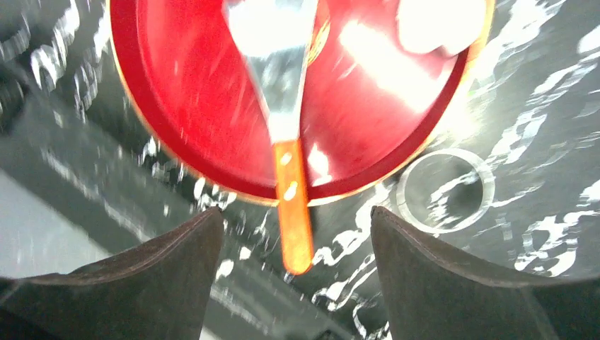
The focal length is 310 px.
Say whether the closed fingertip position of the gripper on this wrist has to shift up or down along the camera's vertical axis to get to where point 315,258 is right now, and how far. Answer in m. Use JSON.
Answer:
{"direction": "down", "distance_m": 0.070}

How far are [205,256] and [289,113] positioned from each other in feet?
0.552

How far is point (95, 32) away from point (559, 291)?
0.377 m

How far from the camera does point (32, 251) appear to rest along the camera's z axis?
373 millimetres

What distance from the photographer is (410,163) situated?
0.917 feet

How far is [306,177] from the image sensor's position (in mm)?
293

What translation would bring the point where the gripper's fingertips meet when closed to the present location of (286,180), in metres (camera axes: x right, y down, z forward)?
(-0.004, -0.011, 0.112)

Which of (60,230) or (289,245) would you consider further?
(60,230)

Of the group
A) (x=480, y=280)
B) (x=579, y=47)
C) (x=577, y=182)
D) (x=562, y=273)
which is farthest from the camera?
(x=562, y=273)

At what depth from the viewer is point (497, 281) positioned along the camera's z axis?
0.061m

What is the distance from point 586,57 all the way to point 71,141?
48.5cm

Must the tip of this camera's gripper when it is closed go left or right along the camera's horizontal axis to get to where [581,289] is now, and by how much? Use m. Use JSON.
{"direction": "right", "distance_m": 0.046}

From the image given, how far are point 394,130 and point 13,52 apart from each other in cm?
38.9

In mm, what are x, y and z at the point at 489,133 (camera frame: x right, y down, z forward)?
(163, -34, 264)

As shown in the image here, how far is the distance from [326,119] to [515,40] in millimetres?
163

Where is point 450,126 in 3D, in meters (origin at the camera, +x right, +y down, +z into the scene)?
(0.131, -0.041, 0.267)

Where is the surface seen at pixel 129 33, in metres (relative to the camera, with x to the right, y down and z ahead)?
(-0.155, -0.126, 0.276)

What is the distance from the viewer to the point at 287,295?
0.335m

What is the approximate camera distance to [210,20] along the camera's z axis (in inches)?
10.67

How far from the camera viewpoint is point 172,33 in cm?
27.9

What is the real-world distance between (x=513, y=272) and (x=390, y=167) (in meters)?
0.188

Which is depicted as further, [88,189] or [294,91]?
[88,189]

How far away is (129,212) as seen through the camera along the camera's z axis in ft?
1.116

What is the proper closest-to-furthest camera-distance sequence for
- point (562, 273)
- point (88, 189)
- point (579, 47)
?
1. point (579, 47)
2. point (562, 273)
3. point (88, 189)

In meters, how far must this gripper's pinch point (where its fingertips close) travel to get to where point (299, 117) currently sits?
0.147

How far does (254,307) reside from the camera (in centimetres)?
34.5
